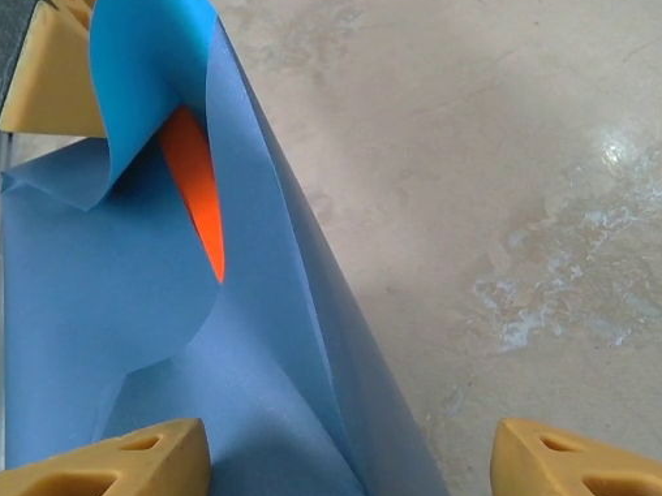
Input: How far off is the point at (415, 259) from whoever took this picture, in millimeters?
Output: 281
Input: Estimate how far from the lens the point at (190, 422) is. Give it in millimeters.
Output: 89
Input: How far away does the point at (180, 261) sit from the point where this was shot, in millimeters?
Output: 135
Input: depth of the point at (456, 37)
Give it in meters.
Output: 0.372
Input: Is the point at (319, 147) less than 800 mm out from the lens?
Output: yes
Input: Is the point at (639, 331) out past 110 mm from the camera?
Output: yes
